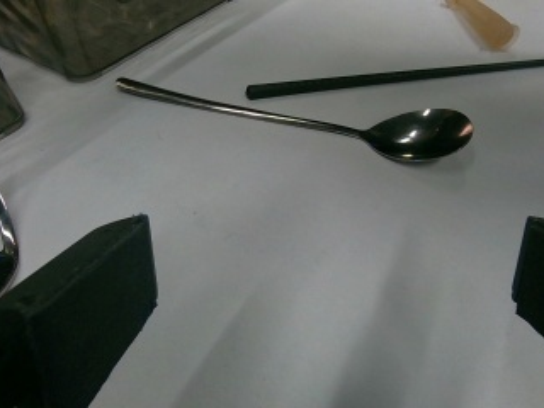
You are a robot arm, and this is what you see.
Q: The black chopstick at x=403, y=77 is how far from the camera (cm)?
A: It's roughly 22.9 cm from the lens.
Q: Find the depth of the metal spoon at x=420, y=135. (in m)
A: Roughly 0.177 m.
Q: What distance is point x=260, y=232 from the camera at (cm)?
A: Somewhere near 15.3 cm.
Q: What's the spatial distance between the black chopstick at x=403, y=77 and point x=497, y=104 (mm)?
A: Around 62 mm.
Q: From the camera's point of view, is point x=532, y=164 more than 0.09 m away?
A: Yes.
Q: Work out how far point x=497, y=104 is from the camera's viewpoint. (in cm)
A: Roughly 22.2 cm.
